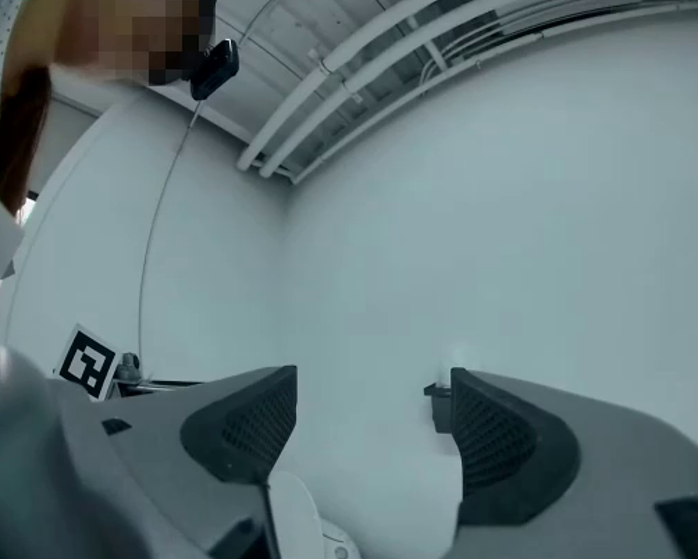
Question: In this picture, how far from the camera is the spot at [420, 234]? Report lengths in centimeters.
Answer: Roughly 76.4 cm from the viewpoint.

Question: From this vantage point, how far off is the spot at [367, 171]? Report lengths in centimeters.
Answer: 108.0 cm or so.

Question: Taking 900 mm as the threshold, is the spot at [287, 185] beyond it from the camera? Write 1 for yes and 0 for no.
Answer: 1

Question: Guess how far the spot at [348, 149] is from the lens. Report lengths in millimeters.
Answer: Its depth is about 1281 mm.

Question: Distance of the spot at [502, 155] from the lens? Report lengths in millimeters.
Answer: Roughly 585 mm from the viewpoint.

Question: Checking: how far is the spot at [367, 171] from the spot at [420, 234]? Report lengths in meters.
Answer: 0.560 m

